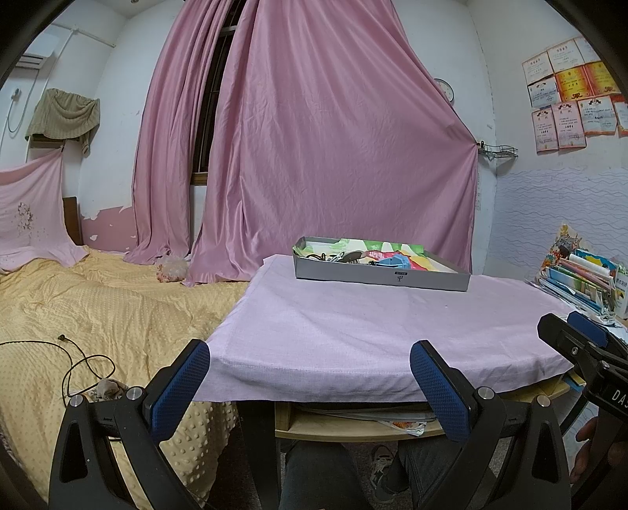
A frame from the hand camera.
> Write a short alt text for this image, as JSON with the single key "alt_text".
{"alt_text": "A bedroom with a cloth-covered table, a bed with a yellow cover, pink curtains and certificates on the wall, with black gripper fingers in the foreground"}
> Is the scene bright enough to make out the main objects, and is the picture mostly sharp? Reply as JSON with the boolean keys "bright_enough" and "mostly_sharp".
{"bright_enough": true, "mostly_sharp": true}
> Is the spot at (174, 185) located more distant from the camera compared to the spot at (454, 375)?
Yes.
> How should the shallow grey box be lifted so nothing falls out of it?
Keep it level, holding opposite sides
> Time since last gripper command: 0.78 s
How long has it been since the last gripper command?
0.78 s
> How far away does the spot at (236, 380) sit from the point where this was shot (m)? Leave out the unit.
0.193
